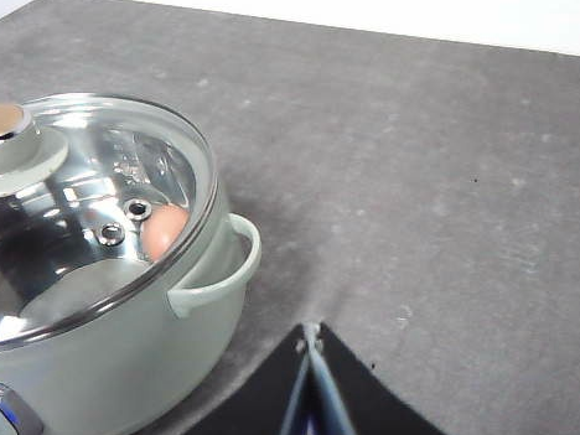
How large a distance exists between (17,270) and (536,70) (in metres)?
0.61

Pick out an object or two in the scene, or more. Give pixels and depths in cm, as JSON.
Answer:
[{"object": "lid", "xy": [55, 207], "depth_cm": 43.4}, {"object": "pot", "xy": [91, 356], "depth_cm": 30.4}, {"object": "reddish-brown egg", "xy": [162, 233], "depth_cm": 41.9}]

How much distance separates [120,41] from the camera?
0.84m

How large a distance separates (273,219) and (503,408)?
259 millimetres

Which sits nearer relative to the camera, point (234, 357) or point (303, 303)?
point (234, 357)

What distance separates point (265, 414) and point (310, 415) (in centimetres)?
3.6

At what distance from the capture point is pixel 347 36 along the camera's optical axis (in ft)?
2.60

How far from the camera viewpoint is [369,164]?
22.81 inches

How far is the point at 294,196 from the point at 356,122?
0.459 ft

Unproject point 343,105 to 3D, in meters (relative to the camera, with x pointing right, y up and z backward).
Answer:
(0.064, 0.133, -0.664)

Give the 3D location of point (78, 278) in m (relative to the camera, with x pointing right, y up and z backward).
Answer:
(-0.169, -0.049, -0.456)

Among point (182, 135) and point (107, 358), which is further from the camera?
point (182, 135)

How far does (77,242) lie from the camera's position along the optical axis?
453 mm

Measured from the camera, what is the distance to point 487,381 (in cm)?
38.9

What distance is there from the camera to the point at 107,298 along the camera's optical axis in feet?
0.97

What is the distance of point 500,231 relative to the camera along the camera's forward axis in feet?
1.62

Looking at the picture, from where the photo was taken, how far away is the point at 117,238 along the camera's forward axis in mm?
459

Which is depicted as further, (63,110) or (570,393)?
(63,110)
